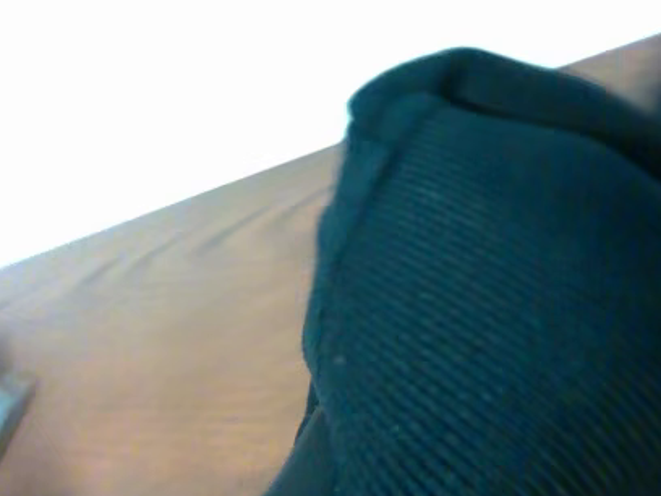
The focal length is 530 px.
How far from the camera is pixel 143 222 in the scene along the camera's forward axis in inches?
28.87

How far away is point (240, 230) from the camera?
2.041 ft

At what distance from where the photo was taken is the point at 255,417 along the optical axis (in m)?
0.48

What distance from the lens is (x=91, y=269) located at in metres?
0.73

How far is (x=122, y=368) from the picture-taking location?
606 mm

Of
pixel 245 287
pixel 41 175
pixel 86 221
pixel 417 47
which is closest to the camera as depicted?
pixel 417 47

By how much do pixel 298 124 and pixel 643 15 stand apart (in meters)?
0.36

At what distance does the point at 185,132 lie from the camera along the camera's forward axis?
24.02 inches

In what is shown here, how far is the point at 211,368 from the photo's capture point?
539mm

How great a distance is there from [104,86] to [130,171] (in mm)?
134

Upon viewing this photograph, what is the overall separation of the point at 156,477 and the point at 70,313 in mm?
294

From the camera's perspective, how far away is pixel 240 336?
1.771 ft

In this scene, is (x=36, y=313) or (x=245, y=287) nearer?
(x=245, y=287)

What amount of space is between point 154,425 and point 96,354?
150mm

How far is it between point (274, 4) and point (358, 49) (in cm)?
8.6

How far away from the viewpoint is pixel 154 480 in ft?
1.65

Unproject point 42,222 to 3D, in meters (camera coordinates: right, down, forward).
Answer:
(-0.400, -0.036, 0.788)

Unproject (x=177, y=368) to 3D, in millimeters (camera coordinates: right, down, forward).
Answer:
(-154, 123, 562)

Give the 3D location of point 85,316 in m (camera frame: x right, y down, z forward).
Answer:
(-0.299, 0.084, 0.689)

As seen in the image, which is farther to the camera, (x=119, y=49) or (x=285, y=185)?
(x=285, y=185)

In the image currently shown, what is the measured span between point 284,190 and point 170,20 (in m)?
0.21

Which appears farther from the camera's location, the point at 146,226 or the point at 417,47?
the point at 146,226

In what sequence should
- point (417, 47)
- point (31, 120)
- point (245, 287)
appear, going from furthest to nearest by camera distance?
point (31, 120)
point (245, 287)
point (417, 47)
